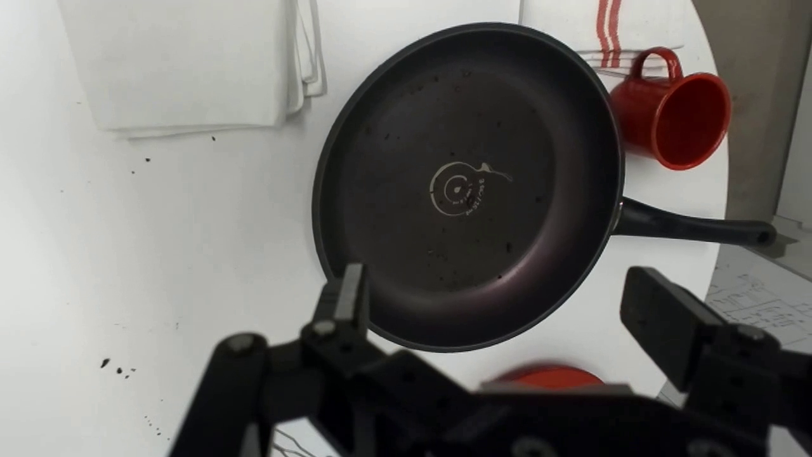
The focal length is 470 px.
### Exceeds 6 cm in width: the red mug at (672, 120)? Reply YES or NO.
YES

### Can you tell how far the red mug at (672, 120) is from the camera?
~48 cm

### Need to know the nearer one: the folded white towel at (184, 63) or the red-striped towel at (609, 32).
The folded white towel

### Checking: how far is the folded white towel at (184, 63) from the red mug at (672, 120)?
~46 cm

